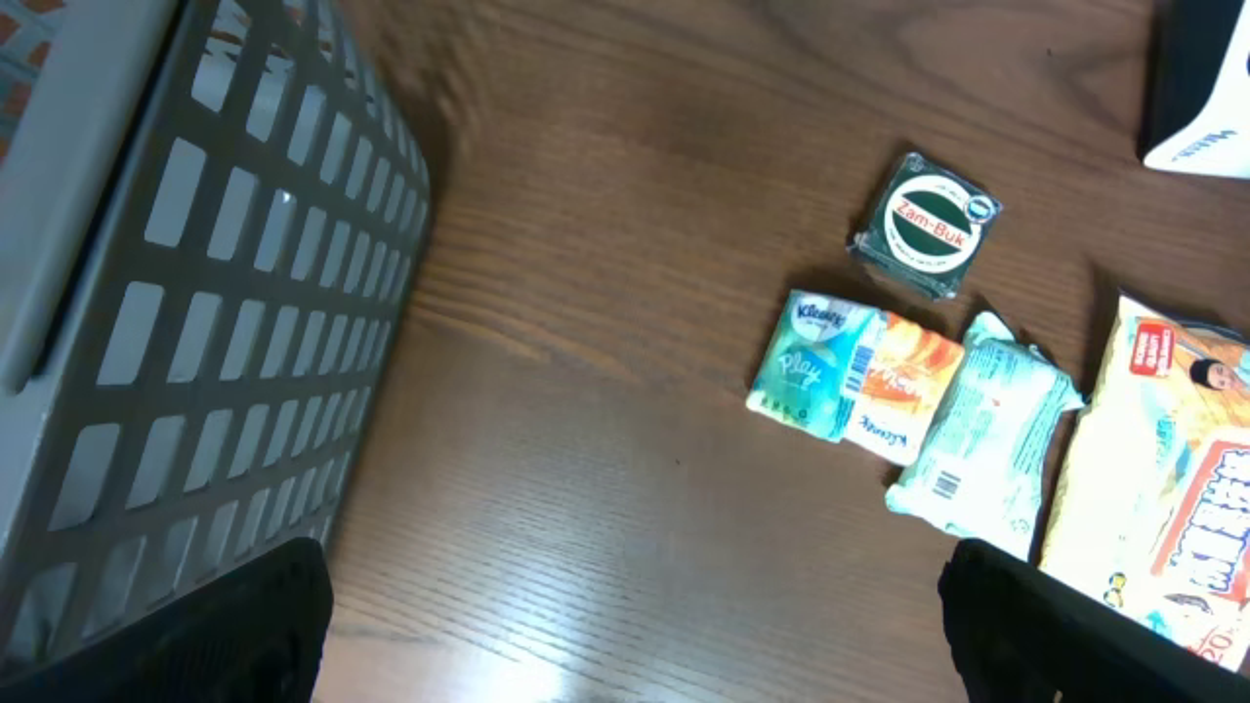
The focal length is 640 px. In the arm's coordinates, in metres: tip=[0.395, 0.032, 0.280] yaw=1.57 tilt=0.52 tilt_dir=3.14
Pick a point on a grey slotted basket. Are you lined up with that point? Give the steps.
Grey slotted basket: at (188, 409)
Where the gripper would land: (627, 439)
Error right in the image ≈ -0.133 m
Error up in the image ≈ 0.022 m
Image right, in the arm's axes = (cos(yaw), sin(yaw)) = (cos(1.57), sin(1.57)) = (0.001, 1.000)
Image up, in the arm's axes = (-sin(yaw), cos(yaw)) = (-1.000, 0.001)
Move = error right × image right + error up × image up = -0.133 × (0.001, 1.000) + 0.022 × (-1.000, 0.001) = (-0.022, -0.133) m
New position = tip + move = (0.395, 0.032) + (-0.022, -0.133) = (0.373, -0.101) m
Length of the move = √((-0.022)² + (-0.133)²) = 0.135 m
Lined up (within 0.02 m)? 0.135 ≥ 0.02, so no
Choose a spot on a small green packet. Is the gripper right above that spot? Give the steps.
Small green packet: at (934, 213)
Where the gripper would land: (627, 439)
Error right in the image ≈ 0.173 m
Error up in the image ≈ 0.130 m
Image right, in the arm's axes = (cos(yaw), sin(yaw)) = (cos(1.57), sin(1.57)) = (0.001, 1.000)
Image up, in the arm's axes = (-sin(yaw), cos(yaw)) = (-1.000, 0.001)
Move = error right × image right + error up × image up = 0.173 × (0.001, 1.000) + 0.130 × (-1.000, 0.001) = (-0.130, 0.173) m
New position = tip + move = (0.395, 0.032) + (-0.130, 0.173) = (0.265, 0.205) m
Length of the move = √((-0.130)² + 0.173²) = 0.216 m
Lined up (within 0.02 m)? 0.216 ≥ 0.02, so no
